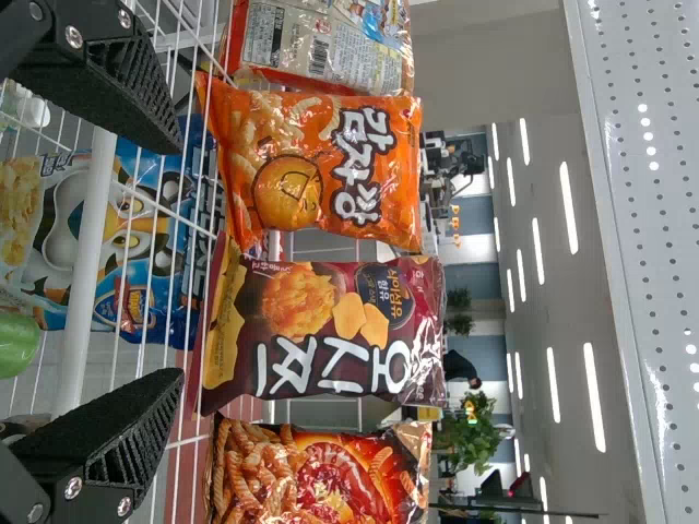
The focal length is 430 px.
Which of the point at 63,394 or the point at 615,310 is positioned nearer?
the point at 63,394

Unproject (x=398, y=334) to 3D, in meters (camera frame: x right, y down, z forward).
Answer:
(0.040, 0.069, 0.397)

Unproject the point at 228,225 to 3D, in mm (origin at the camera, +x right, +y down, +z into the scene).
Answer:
(-114, -31, 392)

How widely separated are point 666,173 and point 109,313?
1.751ft

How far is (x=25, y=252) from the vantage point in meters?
0.425

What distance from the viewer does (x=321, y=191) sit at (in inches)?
16.02

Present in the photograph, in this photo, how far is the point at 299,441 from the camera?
34.7 centimetres

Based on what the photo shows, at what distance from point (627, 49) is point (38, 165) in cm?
61.6

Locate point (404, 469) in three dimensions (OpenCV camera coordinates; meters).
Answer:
(0.044, 0.184, 0.372)

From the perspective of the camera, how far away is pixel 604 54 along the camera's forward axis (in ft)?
1.425

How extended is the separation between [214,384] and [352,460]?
0.128 m

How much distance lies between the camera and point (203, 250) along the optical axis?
44.7cm

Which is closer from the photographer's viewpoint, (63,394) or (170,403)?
(170,403)

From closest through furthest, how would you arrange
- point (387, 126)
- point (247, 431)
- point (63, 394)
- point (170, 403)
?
point (170, 403)
point (63, 394)
point (247, 431)
point (387, 126)

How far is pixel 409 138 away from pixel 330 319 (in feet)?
0.690

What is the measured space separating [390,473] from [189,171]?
0.353 m

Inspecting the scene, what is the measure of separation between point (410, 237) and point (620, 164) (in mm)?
210

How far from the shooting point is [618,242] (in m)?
0.384

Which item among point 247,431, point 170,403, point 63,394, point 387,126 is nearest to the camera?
point 170,403

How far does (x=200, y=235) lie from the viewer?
44.7 cm

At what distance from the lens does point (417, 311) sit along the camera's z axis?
41.9cm

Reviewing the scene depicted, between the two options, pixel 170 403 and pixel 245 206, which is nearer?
pixel 170 403

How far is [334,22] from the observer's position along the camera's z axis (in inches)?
17.64
